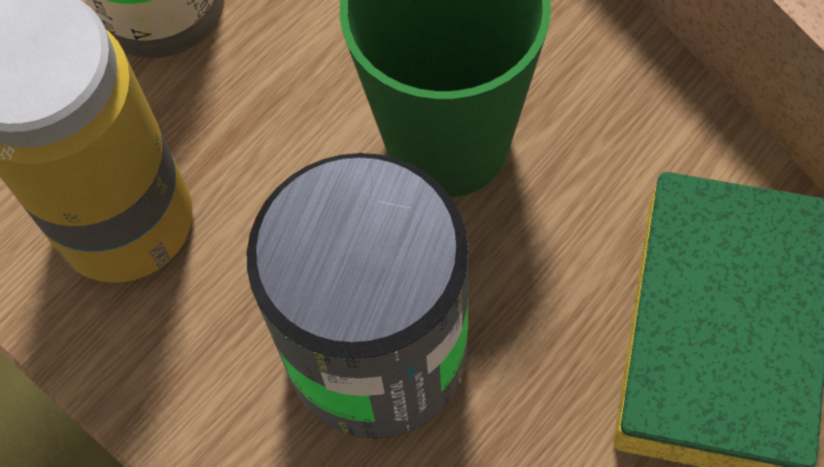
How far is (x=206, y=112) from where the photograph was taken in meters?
0.552

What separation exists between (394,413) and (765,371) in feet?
0.464

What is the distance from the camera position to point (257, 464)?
48.5 centimetres

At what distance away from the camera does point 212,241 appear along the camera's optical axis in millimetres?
526

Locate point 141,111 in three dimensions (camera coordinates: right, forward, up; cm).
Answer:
(-9.8, 44.1, 4.4)

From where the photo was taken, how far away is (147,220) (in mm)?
479

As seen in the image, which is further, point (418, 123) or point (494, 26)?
point (494, 26)

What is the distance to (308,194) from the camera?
0.410 metres

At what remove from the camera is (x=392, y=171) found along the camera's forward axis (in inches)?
16.25

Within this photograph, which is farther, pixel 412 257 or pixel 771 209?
pixel 771 209

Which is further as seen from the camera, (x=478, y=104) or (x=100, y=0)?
(x=100, y=0)

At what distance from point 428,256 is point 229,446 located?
14.2 cm

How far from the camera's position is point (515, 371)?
0.497 meters

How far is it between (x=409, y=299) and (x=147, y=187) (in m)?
0.128

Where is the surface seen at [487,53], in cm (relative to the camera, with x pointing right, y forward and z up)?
(3.2, 51.5, 7.6)

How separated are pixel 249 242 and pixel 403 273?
0.054 m

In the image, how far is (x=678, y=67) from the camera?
1.811ft
